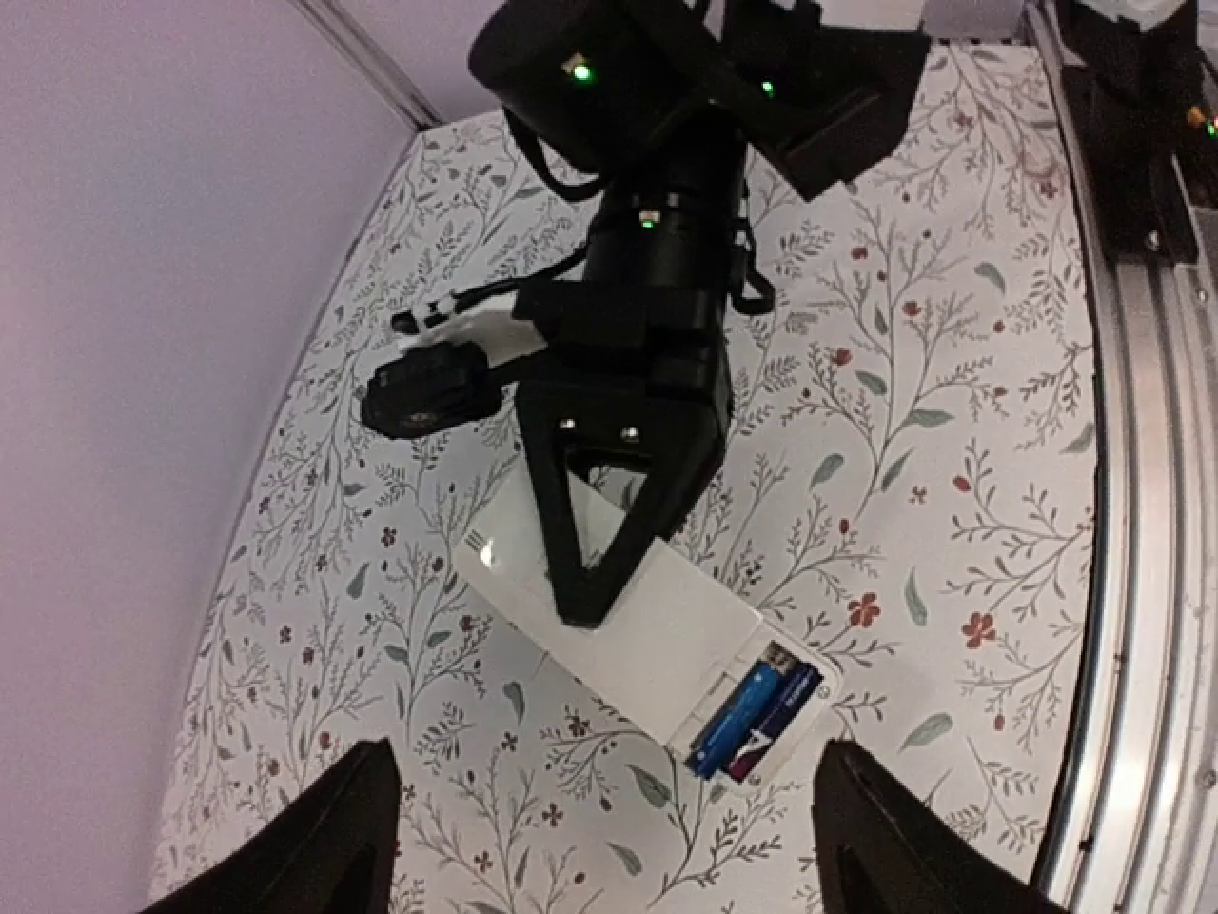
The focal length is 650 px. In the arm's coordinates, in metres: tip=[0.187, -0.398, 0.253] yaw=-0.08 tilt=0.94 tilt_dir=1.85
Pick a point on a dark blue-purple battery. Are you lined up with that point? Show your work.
Dark blue-purple battery: pixel (805, 676)
Spot straight below the gripper: (766, 748)
Gap right in the image ≈ 0.013 m
Gap up in the image ≈ 0.022 m
Image right, in the arm's axes = (cos(yaw), sin(yaw)) = (cos(-0.08), sin(-0.08)) = (0.997, -0.080)
Image up, in the arm's axes = (-sin(yaw), cos(yaw)) = (0.080, 0.997)
Move = gap right * image right + gap up * image up = 0.013 * (0.997, -0.080) + 0.022 * (0.080, 0.997) = (0.015, 0.021) m
Goal = tip + move = (0.187, -0.398) + (0.015, 0.021) = (0.202, -0.377) m
Distance to move = sqrt(0.015^2 + 0.021^2) = 0.026 m
Lined up (within 0.02 m)? 0.026 >= 0.02, so no
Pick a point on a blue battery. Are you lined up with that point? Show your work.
Blue battery: pixel (746, 705)
Spot straight below the gripper: (766, 748)
Gap right in the image ≈ -0.005 m
Gap up in the image ≈ 0.015 m
Image right, in the arm's axes = (cos(yaw), sin(yaw)) = (cos(-0.08), sin(-0.08)) = (0.997, -0.080)
Image up, in the arm's axes = (-sin(yaw), cos(yaw)) = (0.080, 0.997)
Move = gap right * image right + gap up * image up = -0.005 * (0.997, -0.080) + 0.015 * (0.080, 0.997) = (-0.004, 0.015) m
Goal = tip + move = (0.187, -0.398) + (-0.004, 0.015) = (0.183, -0.383) m
Distance to move = sqrt((-0.004)^2 + 0.015^2) = 0.016 m
Lined up (within 0.02 m)? 0.016 < 0.02, so yes
